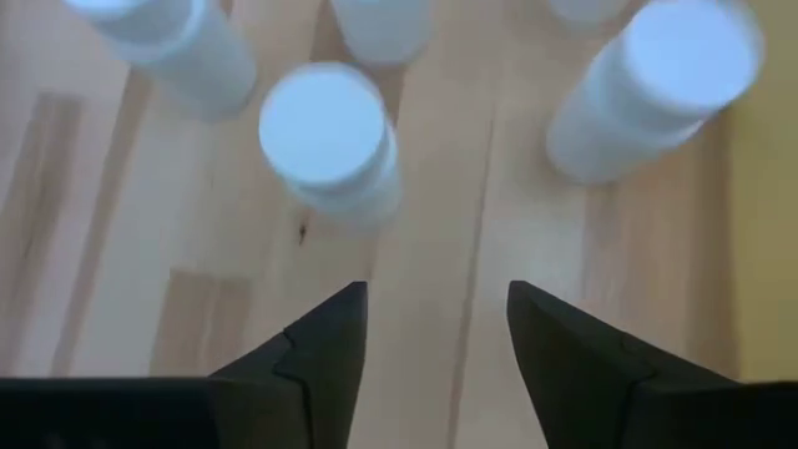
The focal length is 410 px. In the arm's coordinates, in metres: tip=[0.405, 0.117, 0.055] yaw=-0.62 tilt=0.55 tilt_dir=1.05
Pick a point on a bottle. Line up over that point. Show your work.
Bottle: at (675, 69)
Where the gripper would land: (433, 298)
Error right in the image ≈ 0.065 m
Error up in the image ≈ 0.061 m
Image right, in the arm's axes = (cos(yaw), sin(yaw)) = (cos(-0.62), sin(-0.62)) = (0.814, -0.581)
Image up, in the arm's axes = (-sin(yaw), cos(yaw)) = (0.581, 0.814)
Move = error right · image right + error up · image up = 0.065 · (0.814, -0.581) + 0.061 · (0.581, 0.814) = (0.088, 0.012) m
Target = tip + move = (0.405, 0.117) + (0.088, 0.012) = (0.493, 0.129) m
Length of the move = √(0.088² + 0.012²) = 0.089 m
Lined up before moving (within 0.02 m)? 0.089 ≥ 0.02, so no
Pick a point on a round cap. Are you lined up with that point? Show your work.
Round cap: at (691, 43)
Where the gripper would land: (433, 298)
Error right in the image ≈ 0.069 m
Error up in the image ≈ 0.068 m
Image right, in the arm's axes = (cos(yaw), sin(yaw)) = (cos(-0.62), sin(-0.62)) = (0.814, -0.581)
Image up, in the arm's axes = (-sin(yaw), cos(yaw)) = (0.581, 0.814)
Move = error right · image right + error up · image up = 0.069 · (0.814, -0.581) + 0.068 · (0.581, 0.814) = (0.096, 0.015) m
Target = tip + move = (0.405, 0.117) + (0.096, 0.015) = (0.501, 0.132) m
Length of the move = √(0.096² + 0.015²) = 0.097 m
Lined up (within 0.02 m)? 0.097 ≥ 0.02, so no
